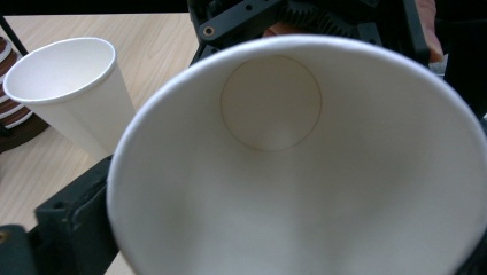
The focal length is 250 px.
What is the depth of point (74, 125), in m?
0.182
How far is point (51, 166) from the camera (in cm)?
23.4
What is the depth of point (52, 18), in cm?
42.3
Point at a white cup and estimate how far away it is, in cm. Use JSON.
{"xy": [64, 80], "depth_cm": 20.6}
